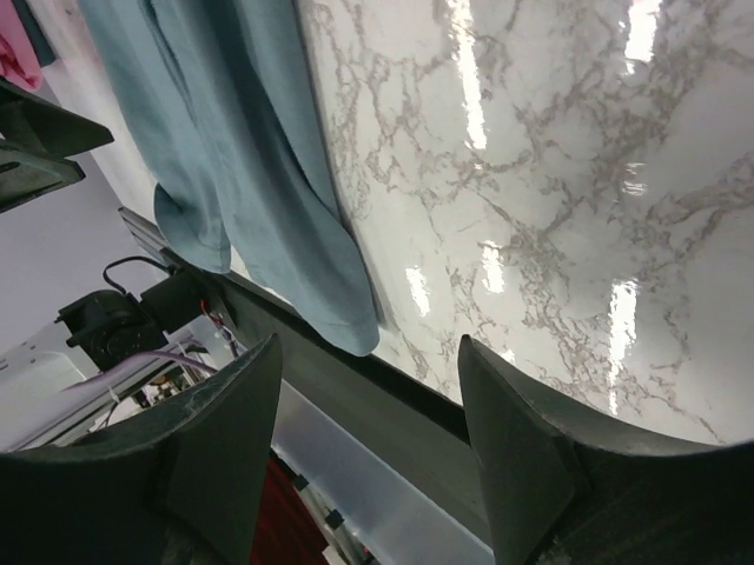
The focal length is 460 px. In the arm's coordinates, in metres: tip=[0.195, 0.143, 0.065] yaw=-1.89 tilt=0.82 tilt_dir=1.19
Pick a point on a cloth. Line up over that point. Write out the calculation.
Cloth: at (207, 73)
Going straight down, the gripper lands at: (479, 261)
Gap right in the image ≈ -0.121 m
Gap up in the image ≈ 0.045 m
Image right, in the arm's axes = (cos(yaw), sin(yaw)) = (cos(-1.89), sin(-1.89)) = (-0.314, -0.949)
Image up, in the arm's axes = (-sin(yaw), cos(yaw)) = (0.949, -0.314)
Move = gap right × image right + gap up × image up = -0.121 × (-0.314, -0.949) + 0.045 × (0.949, -0.314) = (0.081, 0.101) m
Target = tip + move = (0.195, 0.143) + (0.081, 0.101) = (0.276, 0.244) m
Length of the move = √(0.081² + 0.101²) = 0.129 m
Lined up to begin with (within 0.02 m)? 0.129 ≥ 0.02, so no
